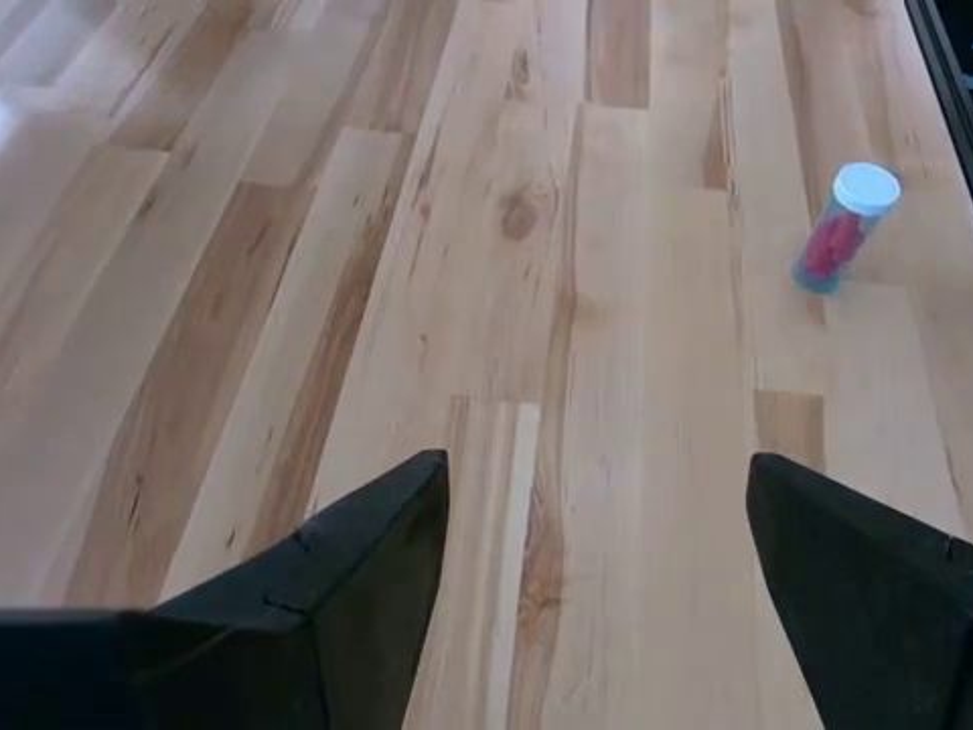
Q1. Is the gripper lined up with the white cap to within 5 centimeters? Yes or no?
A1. No.

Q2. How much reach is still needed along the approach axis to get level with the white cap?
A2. The along-axis distance from the fingertips to the white cap works out to 19.4 centimeters.

